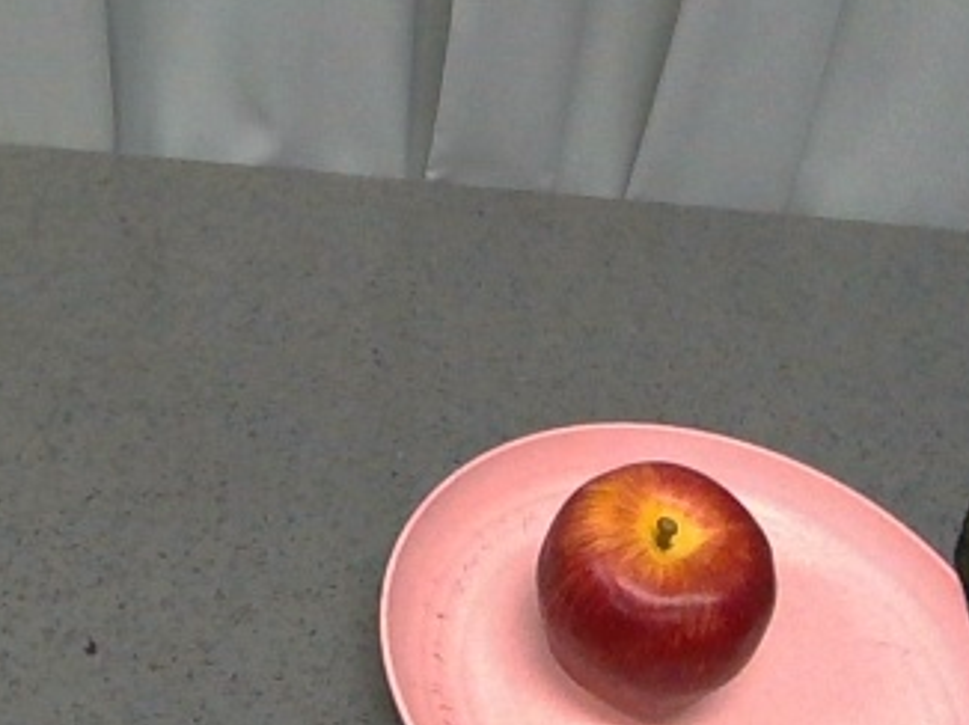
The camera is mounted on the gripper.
Query: What lateral offset do the fingertips have to make up to be aligned with the apple?
Result: Maybe 9.2 cm right.
Query: How far should I advance the hand so its fingertips are level with the apple?
Result: 21.6 cm in the pointing direction.
